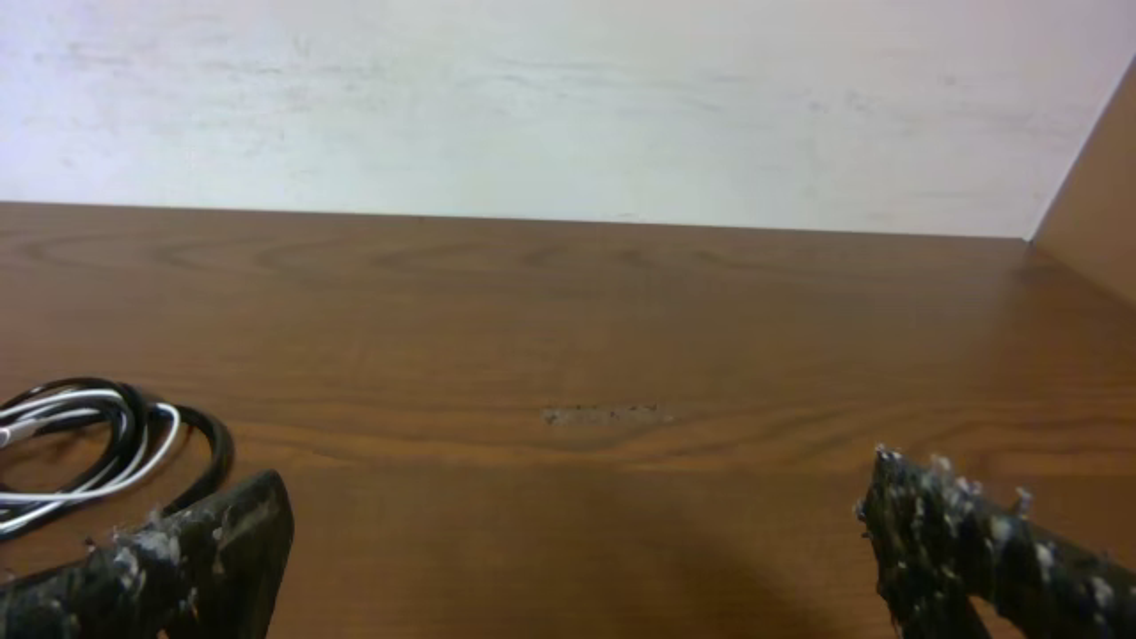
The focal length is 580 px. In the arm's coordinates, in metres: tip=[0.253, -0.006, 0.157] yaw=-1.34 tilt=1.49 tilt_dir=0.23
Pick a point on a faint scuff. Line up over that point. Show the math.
Faint scuff: pixel (604, 418)
Going straight down, the gripper lands: below the picture
Offset right in the picture ≈ 0.029 m
Offset up in the picture ≈ 0.217 m
Picture right, in the arm's axes = (cos(yaw), sin(yaw)) = (cos(-1.34), sin(-1.34)) = (0.229, -0.973)
Picture up, in the arm's axes = (-sin(yaw), cos(yaw)) = (0.973, 0.229)
Move = offset right × picture right + offset up × picture up = 0.029 × (0.229, -0.973) + 0.217 × (0.973, 0.229) = (0.218, 0.021) m
Goal = tip + move = (0.253, -0.006) + (0.218, 0.021) = (0.471, 0.015) m
Distance to move = √(0.218² + 0.021²) = 0.219 m
Already lined up (within 0.02 m)? 0.219 ≥ 0.02, so no
